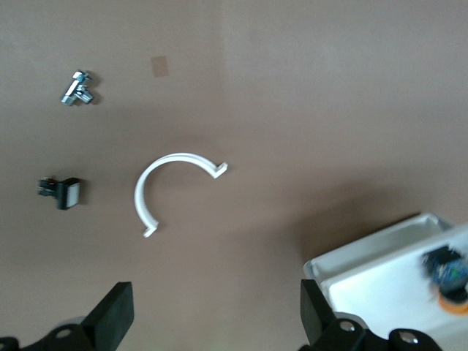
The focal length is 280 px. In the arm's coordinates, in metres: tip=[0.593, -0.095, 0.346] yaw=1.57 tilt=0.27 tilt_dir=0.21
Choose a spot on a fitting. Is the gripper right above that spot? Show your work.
Fitting: at (76, 88)
Spot straight below the gripper: (217, 144)
Error right in the picture ≈ -0.216 m
Error up in the picture ≈ 0.100 m
Picture right, in the arm's axes = (cos(yaw), sin(yaw)) = (cos(1.57), sin(1.57)) = (0.001, 1.000)
Picture up, in the arm's axes = (-sin(yaw), cos(yaw)) = (-1.000, 0.001)
Move = error right × picture right + error up × picture up = -0.216 × (0.001, 1.000) + 0.100 × (-1.000, 0.001) = (-0.100, -0.216) m
New position = tip + move = (0.593, -0.095) + (-0.100, -0.216) = (0.493, -0.311) m
Length of the move = √((-0.100)² + (-0.216)²) = 0.238 m
Lined up (within 0.02 m)? 0.238 ≥ 0.02, so no
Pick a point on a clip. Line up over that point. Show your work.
Clip: at (140, 193)
Spot straight below the gripper: (217, 144)
Error right in the picture ≈ -0.140 m
Error up in the picture ≈ -0.079 m
Picture right, in the arm's axes = (cos(yaw), sin(yaw)) = (cos(1.57), sin(1.57)) = (0.001, 1.000)
Picture up, in the arm's axes = (-sin(yaw), cos(yaw)) = (-1.000, 0.001)
Move = error right × picture right + error up × picture up = -0.140 × (0.001, 1.000) + (-0.079) × (-1.000, 0.001) = (0.079, -0.140) m
New position = tip + move = (0.593, -0.095) + (0.079, -0.140) = (0.672, -0.235) m
Length of the move = √(0.079² + (-0.140)²) = 0.161 m
Lined up already (within 0.02 m)? 0.161 ≥ 0.02, so no
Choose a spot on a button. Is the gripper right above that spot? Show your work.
Button: at (447, 274)
Spot straight below the gripper: (217, 144)
Error right in the picture ≈ 0.347 m
Error up in the picture ≈ -0.183 m
Picture right, in the arm's axes = (cos(yaw), sin(yaw)) = (cos(1.57), sin(1.57)) = (0.001, 1.000)
Picture up, in the arm's axes = (-sin(yaw), cos(yaw)) = (-1.000, 0.001)
Move = error right × picture right + error up × picture up = 0.347 × (0.001, 1.000) + (-0.183) × (-1.000, 0.001) = (0.183, 0.347) m
New position = tip + move = (0.593, -0.095) + (0.183, 0.347) = (0.776, 0.252) m
Length of the move = √(0.183² + 0.347²) = 0.392 m
Lined up (within 0.02 m)? 0.392 ≥ 0.02, so no
